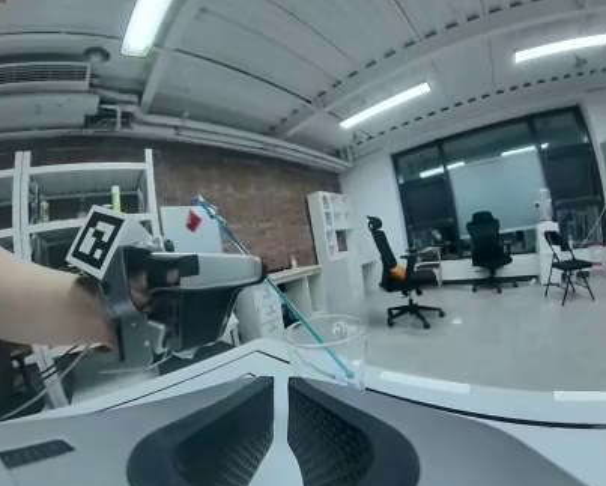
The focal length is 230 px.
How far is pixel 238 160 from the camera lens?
313.2 cm

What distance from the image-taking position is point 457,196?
381.5 centimetres

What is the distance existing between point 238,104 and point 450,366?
11.531 feet

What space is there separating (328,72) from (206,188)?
202.5 centimetres

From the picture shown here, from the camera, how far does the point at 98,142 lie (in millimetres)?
1788

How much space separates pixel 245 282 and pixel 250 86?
2928 mm

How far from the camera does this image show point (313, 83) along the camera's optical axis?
2545 millimetres

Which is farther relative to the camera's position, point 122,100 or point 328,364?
point 122,100

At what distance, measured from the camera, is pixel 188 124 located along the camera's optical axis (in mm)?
2166

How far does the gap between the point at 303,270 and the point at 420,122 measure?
11.394 ft

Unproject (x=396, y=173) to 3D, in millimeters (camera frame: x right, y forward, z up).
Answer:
(1885, 4447, 1408)

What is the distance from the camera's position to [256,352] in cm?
39.3

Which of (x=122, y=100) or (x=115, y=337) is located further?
(x=122, y=100)

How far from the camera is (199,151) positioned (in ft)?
8.839

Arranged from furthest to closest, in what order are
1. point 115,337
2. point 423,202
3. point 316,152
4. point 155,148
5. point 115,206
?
point 423,202 → point 316,152 → point 155,148 → point 115,206 → point 115,337

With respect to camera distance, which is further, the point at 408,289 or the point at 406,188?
the point at 406,188

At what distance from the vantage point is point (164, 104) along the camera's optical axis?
2.223 m

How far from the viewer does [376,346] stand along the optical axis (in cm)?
195.3

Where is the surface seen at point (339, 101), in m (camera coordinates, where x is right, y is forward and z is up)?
(0.472, 2.659, 1.773)

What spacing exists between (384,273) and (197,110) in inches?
119.07

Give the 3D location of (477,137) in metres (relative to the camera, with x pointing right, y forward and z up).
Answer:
(3.133, 3.472, 1.924)

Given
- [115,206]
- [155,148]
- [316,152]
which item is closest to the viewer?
[115,206]

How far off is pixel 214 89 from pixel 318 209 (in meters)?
2.354
